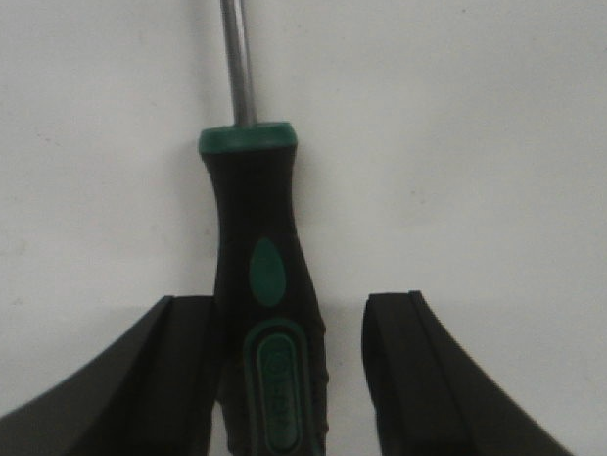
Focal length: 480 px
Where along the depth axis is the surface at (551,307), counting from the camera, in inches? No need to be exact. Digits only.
6

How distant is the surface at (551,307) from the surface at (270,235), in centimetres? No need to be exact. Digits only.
9

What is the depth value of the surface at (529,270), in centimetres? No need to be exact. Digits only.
15

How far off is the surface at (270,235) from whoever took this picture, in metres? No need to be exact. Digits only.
0.12

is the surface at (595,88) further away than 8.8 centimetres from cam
yes

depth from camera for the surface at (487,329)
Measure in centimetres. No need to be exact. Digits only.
15

